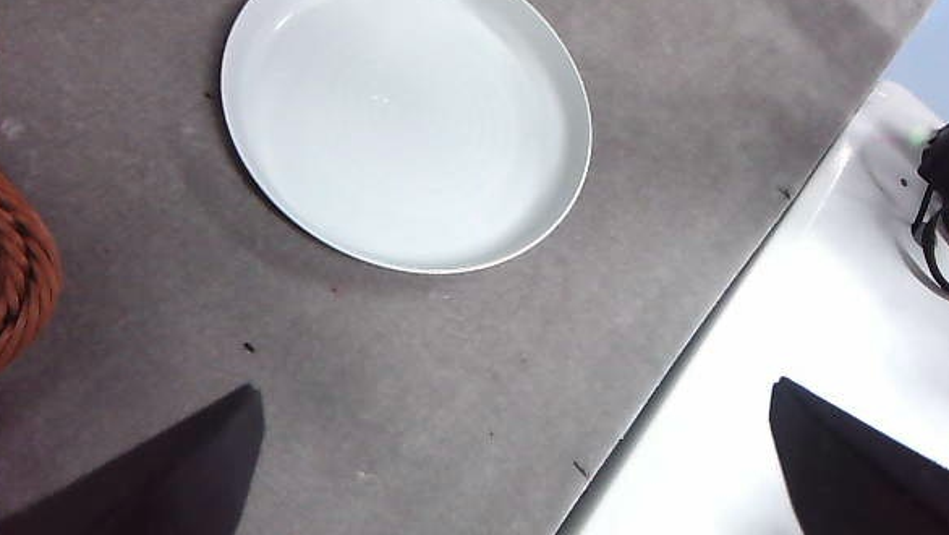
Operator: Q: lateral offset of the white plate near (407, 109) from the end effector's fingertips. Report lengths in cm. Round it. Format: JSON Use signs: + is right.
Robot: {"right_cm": -6}
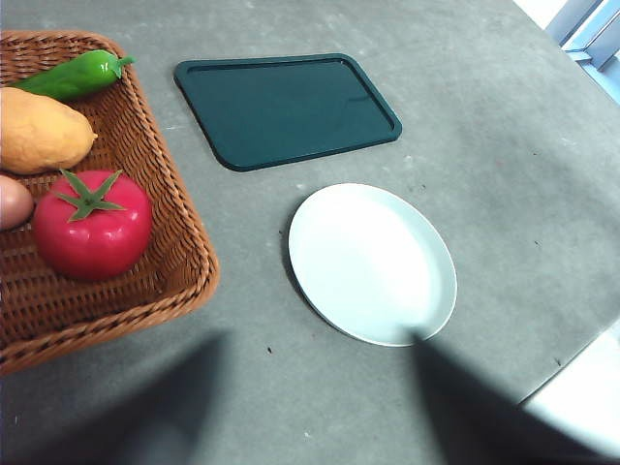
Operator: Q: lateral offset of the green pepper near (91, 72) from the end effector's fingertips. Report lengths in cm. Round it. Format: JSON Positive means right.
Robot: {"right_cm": -20}
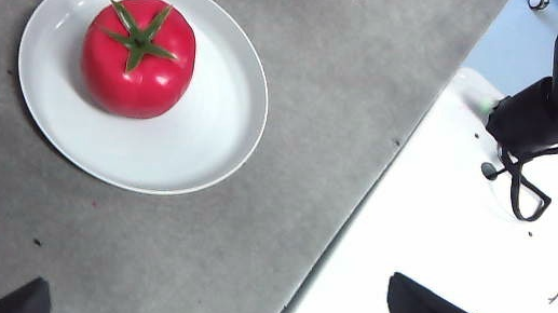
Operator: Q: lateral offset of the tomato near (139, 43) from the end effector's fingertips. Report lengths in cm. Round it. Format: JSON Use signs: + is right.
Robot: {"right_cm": -6}
